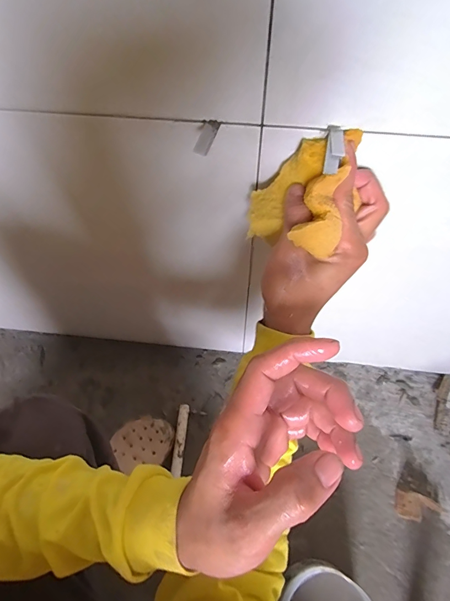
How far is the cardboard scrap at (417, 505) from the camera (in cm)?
67.9
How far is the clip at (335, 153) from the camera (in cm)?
26.9
